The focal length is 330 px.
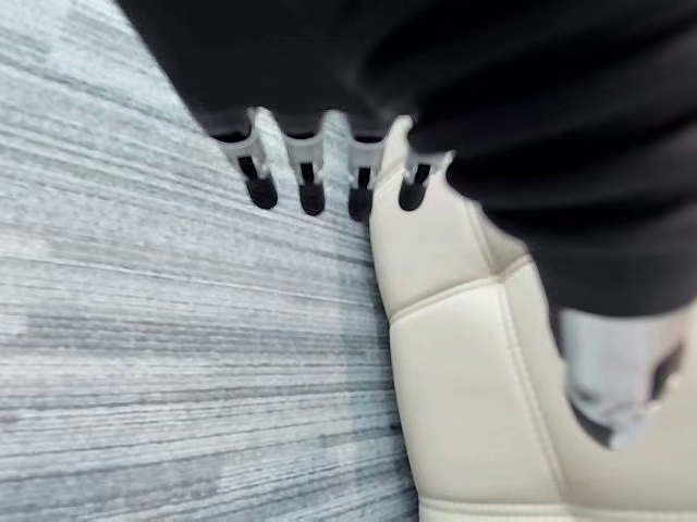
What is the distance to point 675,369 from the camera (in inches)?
4.85

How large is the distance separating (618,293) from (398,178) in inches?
14.82

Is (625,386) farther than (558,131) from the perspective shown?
Yes

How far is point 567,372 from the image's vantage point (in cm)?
13.9

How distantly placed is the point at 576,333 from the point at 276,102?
4.75 inches

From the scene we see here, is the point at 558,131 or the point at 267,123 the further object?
the point at 267,123

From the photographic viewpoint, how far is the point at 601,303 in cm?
8.8

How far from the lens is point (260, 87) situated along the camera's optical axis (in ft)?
0.24

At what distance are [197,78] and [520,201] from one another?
0.243ft

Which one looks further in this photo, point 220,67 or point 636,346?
point 636,346

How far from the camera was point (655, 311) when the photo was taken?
8.1cm

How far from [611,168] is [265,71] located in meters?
0.07

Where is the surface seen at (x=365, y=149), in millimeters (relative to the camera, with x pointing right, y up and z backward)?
(4, 57, -151)

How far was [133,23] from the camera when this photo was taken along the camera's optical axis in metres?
0.07

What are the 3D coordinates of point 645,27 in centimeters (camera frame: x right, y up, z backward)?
(3.6, 3.0, -4.0)

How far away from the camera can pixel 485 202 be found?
0.08 meters

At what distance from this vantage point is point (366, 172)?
167 millimetres
